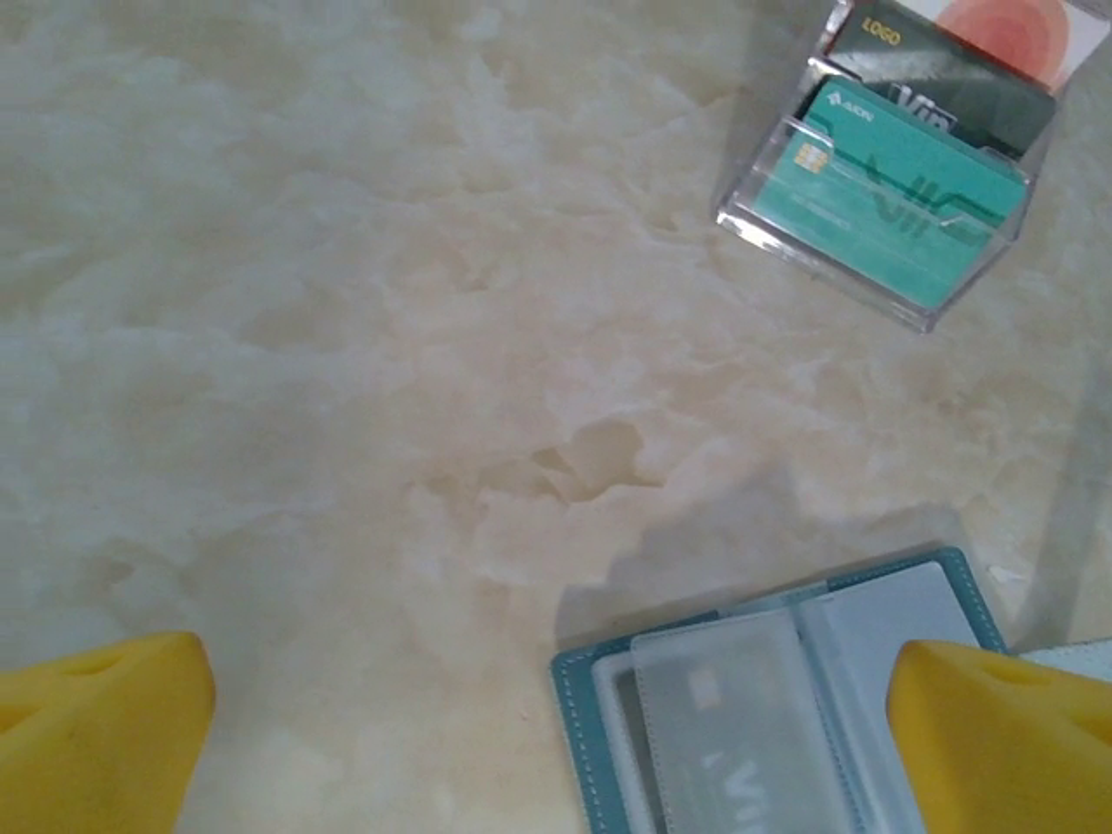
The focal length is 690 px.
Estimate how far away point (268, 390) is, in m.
0.218
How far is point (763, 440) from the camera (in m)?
0.252
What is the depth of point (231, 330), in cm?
22.3
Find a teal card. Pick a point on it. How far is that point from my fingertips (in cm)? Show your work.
Where the fingertips would meet: at (550, 672), depth ≈ 9.4 cm
Teal card: at (881, 191), depth ≈ 26.7 cm
Forward = object depth - fingertip depth = 26.7 - 9.4 = 17.3 cm
Right of the fingertips ≈ 13.2 cm
Down from the fingertips ≈ -12.5 cm
Straight-line distance = sqrt(forward^2 + right^2 + down^2) = sqrt(17.3^2 + 13.2^2 + (-12.5)^2) = 25.1 cm
